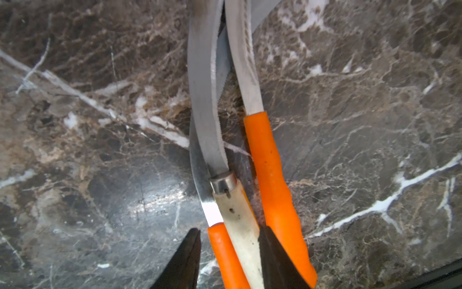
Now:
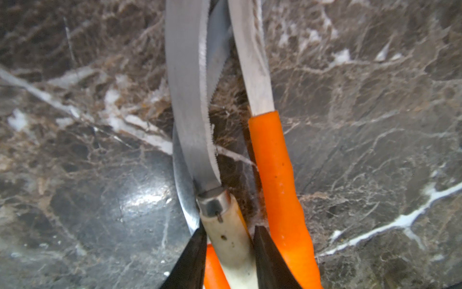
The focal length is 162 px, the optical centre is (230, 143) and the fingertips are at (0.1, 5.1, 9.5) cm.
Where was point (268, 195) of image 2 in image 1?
[261, 178]
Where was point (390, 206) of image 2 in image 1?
[366, 193]
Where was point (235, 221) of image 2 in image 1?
[240, 197]
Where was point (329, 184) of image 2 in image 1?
[312, 172]
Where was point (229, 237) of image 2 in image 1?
[236, 210]
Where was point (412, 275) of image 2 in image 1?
[394, 258]
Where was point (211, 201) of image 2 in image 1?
[221, 181]
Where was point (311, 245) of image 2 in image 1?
[299, 226]
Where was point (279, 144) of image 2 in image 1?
[267, 136]
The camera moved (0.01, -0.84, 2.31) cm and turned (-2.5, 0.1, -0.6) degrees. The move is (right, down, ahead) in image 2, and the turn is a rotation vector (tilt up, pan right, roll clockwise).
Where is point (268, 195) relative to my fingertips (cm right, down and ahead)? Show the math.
Same point in image 1: (261, 178)
Lens distortion: small
With the camera's turn undone = (261, 178) rotated by (2.5, -0.1, 0.6) degrees = (260, 171)
Parallax in y = 171 - 195 = -24 px
Pixels from centre = 171 - 143 = 28 px
Depth = (focal length × move down - pixels from centre × move ahead) / parallax = (162 × (-0.84) - 28 × 2.31) / (-24) = (-136.08 - 64.68) / (-24) = -200.76 / (-24) = 8.4 cm
Right of the camera ≈ 2.0 cm
Down from the camera ≈ 2.5 cm
From the fingertips = (right, down, depth) - fingertips = (2.0, 2.5, 8.4) - (0.1, 5.1, 9.5) = (1.9, -2.6, -1.1) cm
Between the fingers? no
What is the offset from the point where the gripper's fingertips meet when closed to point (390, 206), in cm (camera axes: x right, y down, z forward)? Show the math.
Same point in image 1: (366, 193)
Lens distortion: small
With the camera's turn undone = (366, 193) rotated by (2.5, -0.1, 0.6) degrees = (363, 187)
Parallax in x = 363 - 390 = -27 px
Pixels from centre = 363 - 230 = 133 px
Depth = (focal length × move right - pixels from centre × move ahead) / parallax = (162 × 0.01 - 133 × 2.31) / (-27) = (1.62 - 307.23) / (-27) = -305.61 / (-27) = 11.3 cm
Right of the camera ≈ 11.2 cm
Down from the camera ≈ 4.1 cm
From the fingertips = (right, down, depth) - fingertips = (11.2, 4.1, 11.3) - (0.1, 5.1, 9.5) = (11.1, -1.0, 1.8) cm
Between the fingers? no
